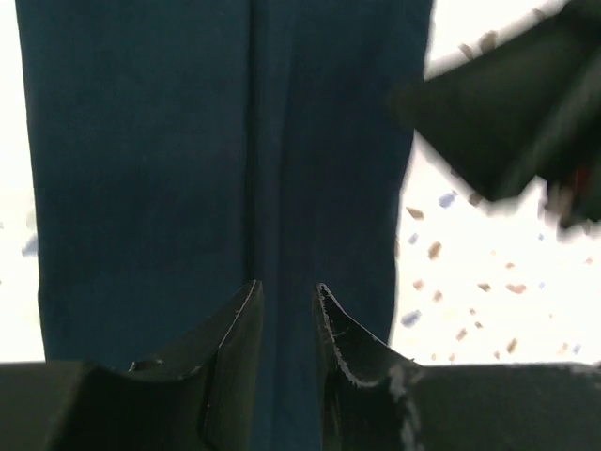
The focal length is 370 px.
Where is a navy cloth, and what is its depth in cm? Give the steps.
Position in the image: (218, 145)
Edge pixels: (38, 225), (395, 225)
Size in pixels = 395 - 38 = 357 px
Physical size ~ 23.2 cm
Depth = focal length * physical size / size in pixels = 370 * 23.2 / 357 = 24.0 cm
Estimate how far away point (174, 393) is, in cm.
4.7
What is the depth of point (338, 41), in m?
0.234
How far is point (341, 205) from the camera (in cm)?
26.0
